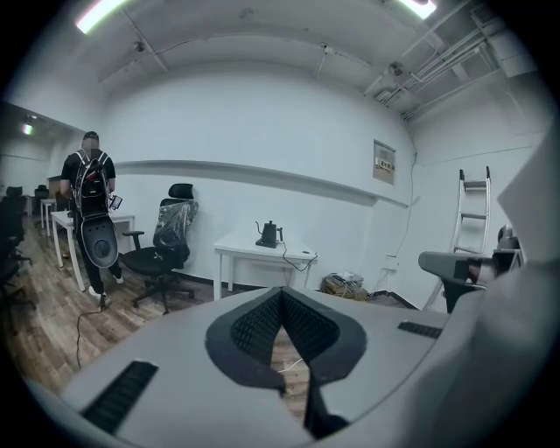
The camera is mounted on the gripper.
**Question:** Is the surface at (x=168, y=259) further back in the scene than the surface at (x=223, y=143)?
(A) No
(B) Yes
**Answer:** (A)

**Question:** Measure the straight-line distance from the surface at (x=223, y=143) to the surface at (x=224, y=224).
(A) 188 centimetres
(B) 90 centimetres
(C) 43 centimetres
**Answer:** (B)

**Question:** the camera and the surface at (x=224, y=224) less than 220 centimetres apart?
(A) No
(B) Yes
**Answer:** (B)

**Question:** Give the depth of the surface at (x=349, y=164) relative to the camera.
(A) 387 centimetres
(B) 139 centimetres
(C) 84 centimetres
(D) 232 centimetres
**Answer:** (B)

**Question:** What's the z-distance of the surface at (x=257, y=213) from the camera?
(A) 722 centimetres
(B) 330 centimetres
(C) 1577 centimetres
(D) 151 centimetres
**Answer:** (D)

